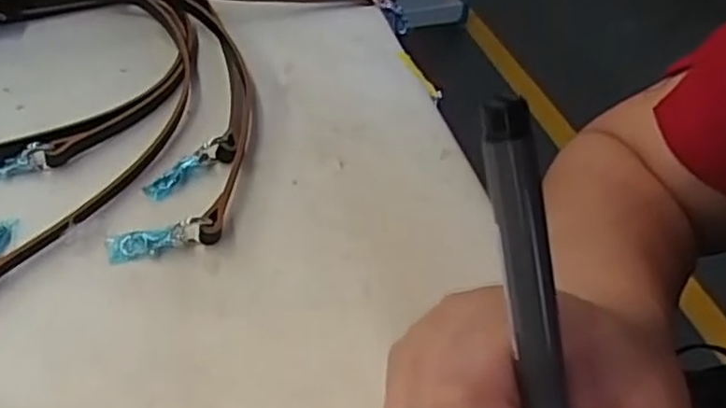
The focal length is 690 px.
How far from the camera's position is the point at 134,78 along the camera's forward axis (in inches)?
18.43

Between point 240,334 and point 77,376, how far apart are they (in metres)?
0.076

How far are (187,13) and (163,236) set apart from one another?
0.221 meters

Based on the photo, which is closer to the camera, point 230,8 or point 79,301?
point 79,301

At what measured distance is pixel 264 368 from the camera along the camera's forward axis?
31.2 cm

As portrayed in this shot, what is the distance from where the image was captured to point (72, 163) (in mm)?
391

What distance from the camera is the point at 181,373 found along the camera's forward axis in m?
0.305

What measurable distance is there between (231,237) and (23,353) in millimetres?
116

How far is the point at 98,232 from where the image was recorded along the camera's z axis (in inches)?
14.04

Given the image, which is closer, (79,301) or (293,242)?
(79,301)

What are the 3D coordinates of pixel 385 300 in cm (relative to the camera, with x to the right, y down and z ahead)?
(0.9, 4.6, 34.5)

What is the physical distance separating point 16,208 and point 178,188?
9.4 centimetres

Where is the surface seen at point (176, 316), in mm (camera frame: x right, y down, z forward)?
(-90, 54, 325)

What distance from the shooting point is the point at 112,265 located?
1.134 feet

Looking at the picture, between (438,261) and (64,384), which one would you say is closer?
(64,384)

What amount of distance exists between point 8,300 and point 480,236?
0.790 ft

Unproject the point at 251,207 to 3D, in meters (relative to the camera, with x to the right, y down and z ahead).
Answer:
(-0.062, 0.002, 0.379)

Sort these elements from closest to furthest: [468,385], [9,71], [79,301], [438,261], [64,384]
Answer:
[468,385]
[64,384]
[79,301]
[438,261]
[9,71]

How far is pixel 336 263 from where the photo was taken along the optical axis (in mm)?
358

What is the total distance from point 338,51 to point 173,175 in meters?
0.171

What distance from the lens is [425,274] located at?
0.356 m

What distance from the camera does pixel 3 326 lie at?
12.38 inches

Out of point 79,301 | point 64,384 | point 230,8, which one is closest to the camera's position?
point 64,384
